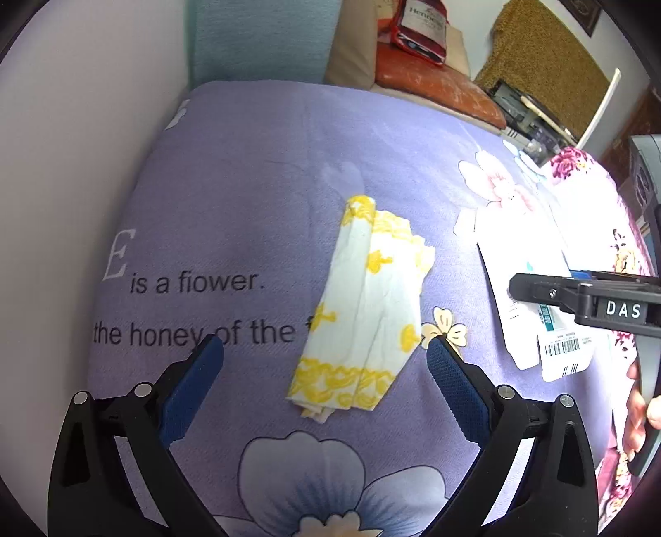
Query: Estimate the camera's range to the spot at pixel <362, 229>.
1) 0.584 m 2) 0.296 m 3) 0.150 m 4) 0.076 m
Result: 3) 0.150 m
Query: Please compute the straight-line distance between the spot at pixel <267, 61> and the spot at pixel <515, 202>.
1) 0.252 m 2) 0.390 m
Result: 2) 0.390 m
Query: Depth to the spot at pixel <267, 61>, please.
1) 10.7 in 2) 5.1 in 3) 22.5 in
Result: 1) 10.7 in
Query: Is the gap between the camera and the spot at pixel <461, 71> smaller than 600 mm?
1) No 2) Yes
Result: 1) No
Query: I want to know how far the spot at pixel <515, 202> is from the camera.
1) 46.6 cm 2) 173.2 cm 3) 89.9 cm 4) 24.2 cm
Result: 4) 24.2 cm
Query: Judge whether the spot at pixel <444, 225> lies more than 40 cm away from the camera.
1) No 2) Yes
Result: 1) No
